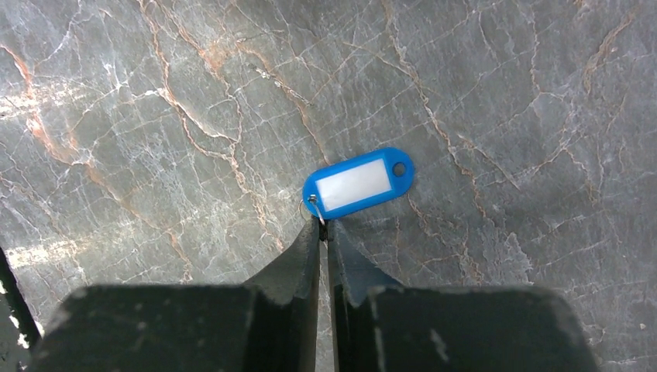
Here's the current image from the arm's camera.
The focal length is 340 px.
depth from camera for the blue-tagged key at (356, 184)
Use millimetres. 143 mm.
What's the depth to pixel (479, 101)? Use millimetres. 138 mm.
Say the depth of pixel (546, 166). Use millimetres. 141 mm.
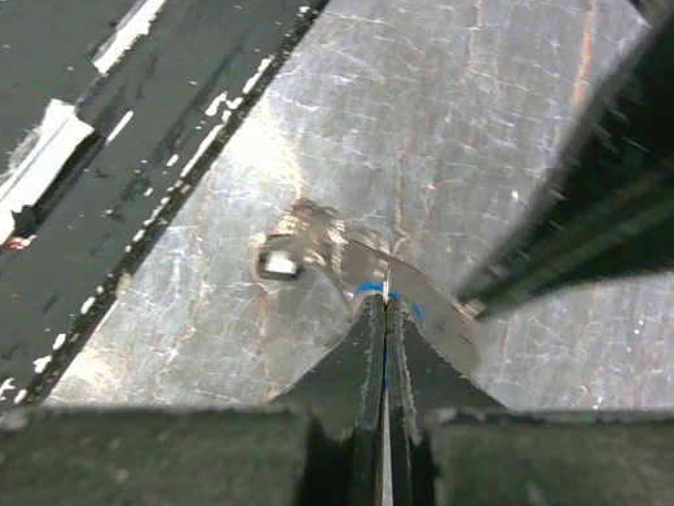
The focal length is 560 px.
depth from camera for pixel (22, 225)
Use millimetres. 280 mm.
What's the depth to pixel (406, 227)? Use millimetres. 329 mm.
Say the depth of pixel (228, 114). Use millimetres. 305 mm.
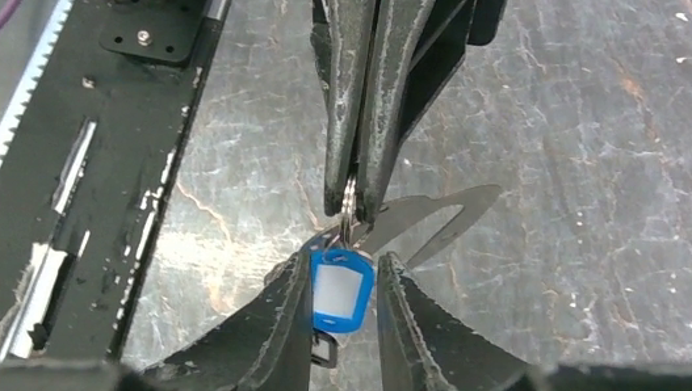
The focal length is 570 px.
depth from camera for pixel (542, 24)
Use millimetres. 476 mm.
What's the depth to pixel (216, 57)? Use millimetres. 444 mm.
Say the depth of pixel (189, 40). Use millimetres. 437 mm.
